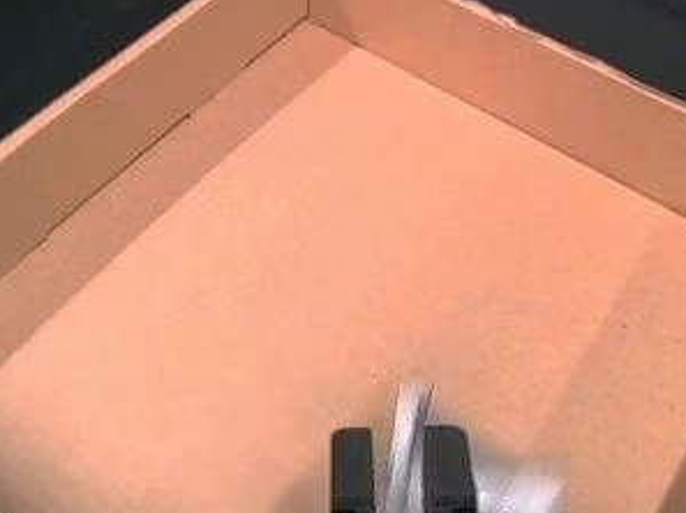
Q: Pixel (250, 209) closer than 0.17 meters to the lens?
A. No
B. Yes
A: A. No
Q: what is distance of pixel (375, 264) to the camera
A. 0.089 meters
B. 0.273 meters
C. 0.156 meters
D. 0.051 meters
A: B. 0.273 meters
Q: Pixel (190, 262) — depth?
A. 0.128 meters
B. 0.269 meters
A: B. 0.269 meters
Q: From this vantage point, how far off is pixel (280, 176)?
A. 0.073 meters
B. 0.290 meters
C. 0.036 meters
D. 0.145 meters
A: B. 0.290 meters
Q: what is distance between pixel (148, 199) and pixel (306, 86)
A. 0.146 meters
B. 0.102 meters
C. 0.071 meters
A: C. 0.071 meters
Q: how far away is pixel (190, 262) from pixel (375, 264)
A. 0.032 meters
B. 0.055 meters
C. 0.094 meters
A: B. 0.055 meters
